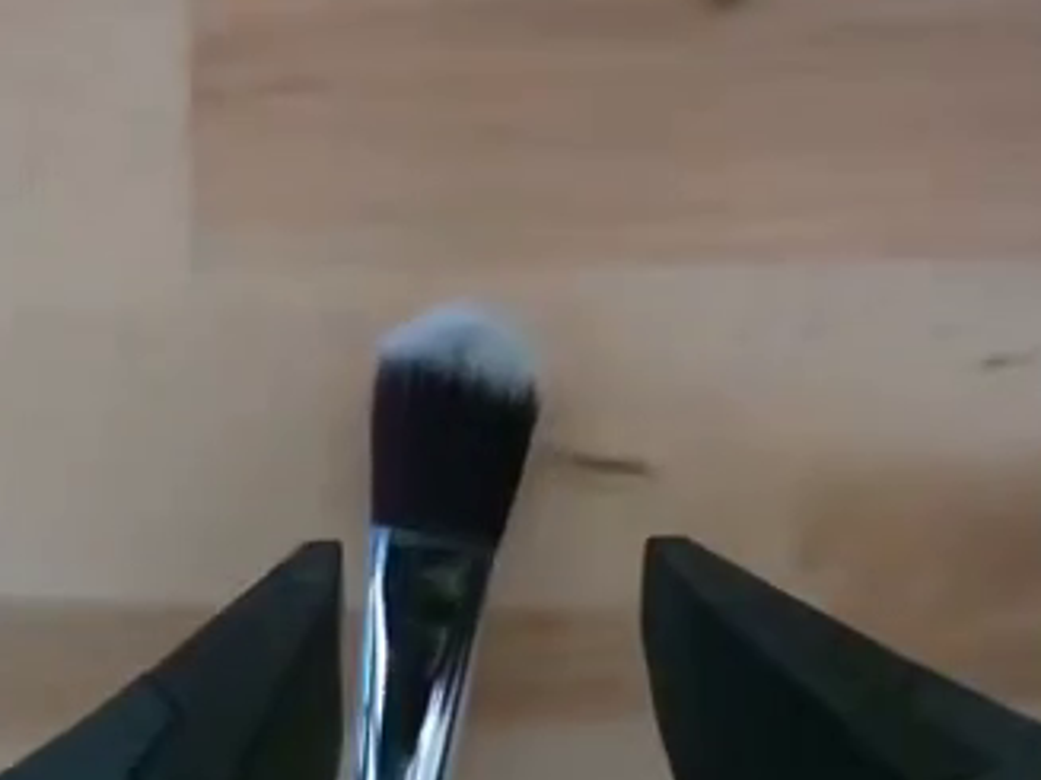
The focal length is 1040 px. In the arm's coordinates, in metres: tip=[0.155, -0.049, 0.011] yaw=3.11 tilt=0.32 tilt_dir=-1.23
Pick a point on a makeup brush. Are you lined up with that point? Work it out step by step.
Makeup brush: pixel (431, 616)
Spot straight below the gripper: (518, 549)
Gap right in the image ≈ -0.011 m
Gap up in the image ≈ -0.007 m
Image right, in the arm's axes = (cos(yaw), sin(yaw)) = (cos(3.11), sin(3.11)) = (-1.000, 0.032)
Image up, in the arm's axes = (-sin(yaw), cos(yaw)) = (-0.032, -1.000)
Move = gap right × image right + gap up × image up = -0.011 × (-1.000, 0.032) + (-0.007) × (-0.032, -1.000) = (0.011, 0.007) m
New position = tip + move = (0.155, -0.049) + (0.011, 0.007) = (0.166, -0.042) m
Distance to move = √(0.011² + 0.007²) = 0.013 m
Lined up (within 0.02 m)? 0.013 < 0.02, so yes
